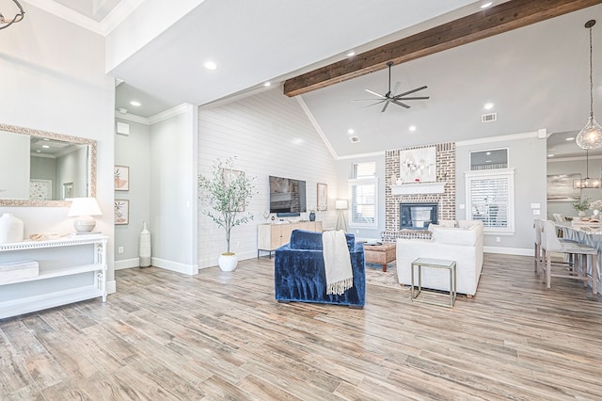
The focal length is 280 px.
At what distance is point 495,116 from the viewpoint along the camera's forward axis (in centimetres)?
697

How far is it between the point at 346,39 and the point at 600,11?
4.50 metres

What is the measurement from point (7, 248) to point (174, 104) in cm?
335

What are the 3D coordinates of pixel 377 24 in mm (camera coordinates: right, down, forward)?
(804, -1840, 2920)

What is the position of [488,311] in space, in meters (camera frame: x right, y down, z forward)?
(2.22, 1.31, 3.30)

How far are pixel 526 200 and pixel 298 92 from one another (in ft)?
21.1

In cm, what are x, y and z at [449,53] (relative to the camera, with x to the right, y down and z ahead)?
(302, -300, 567)

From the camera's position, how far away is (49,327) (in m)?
2.93

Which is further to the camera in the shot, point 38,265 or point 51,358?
point 38,265

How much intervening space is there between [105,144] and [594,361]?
19.3ft

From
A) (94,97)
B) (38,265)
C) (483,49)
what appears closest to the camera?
(38,265)

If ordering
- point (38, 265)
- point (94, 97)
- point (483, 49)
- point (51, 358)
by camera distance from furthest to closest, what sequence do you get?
point (483, 49), point (94, 97), point (38, 265), point (51, 358)

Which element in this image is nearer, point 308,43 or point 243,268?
point 308,43

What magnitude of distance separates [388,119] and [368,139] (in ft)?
3.87

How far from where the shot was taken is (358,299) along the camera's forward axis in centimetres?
340

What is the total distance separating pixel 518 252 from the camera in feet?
23.5

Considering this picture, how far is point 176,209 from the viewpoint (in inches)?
215

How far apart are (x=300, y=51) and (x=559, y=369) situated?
12.9 ft

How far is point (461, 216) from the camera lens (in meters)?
7.96

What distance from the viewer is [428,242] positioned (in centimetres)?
406

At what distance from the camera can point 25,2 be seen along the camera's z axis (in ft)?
11.1

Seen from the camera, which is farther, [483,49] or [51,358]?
[483,49]

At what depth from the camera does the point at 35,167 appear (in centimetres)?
347
